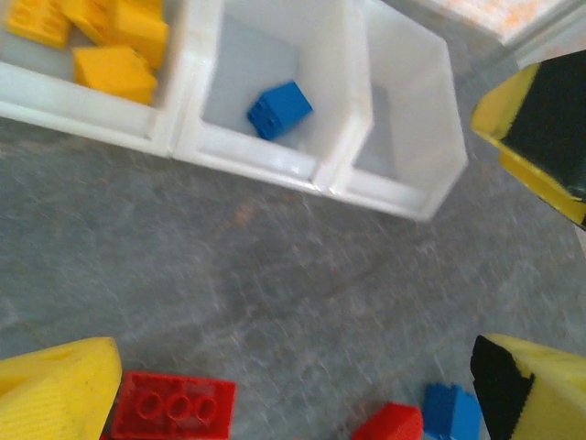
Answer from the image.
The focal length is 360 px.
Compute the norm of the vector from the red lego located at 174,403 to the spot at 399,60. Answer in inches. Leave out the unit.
14.5
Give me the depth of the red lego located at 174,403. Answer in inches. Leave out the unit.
8.0
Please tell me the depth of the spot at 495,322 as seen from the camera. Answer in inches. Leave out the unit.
15.6
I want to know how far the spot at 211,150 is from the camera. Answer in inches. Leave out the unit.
9.6
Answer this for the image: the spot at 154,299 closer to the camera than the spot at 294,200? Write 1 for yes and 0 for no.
1
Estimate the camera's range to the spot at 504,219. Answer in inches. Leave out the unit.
18.4
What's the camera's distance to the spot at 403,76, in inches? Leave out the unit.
15.3
